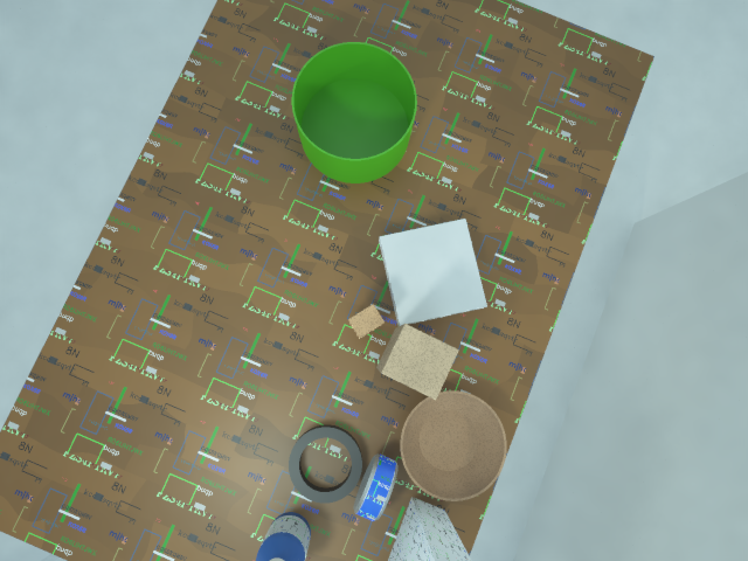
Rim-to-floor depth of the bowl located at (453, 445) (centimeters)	4.1
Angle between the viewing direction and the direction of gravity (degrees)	7
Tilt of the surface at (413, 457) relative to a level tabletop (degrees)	53
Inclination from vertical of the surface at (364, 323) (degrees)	90
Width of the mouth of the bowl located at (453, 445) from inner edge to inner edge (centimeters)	14.6
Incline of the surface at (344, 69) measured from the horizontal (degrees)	90
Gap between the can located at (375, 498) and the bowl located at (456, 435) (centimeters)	0.8
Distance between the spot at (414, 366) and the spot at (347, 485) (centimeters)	24.3
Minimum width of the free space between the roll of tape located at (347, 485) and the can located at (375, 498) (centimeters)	0.6
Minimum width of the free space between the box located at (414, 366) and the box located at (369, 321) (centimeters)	2.1
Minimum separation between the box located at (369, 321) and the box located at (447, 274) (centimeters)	2.4
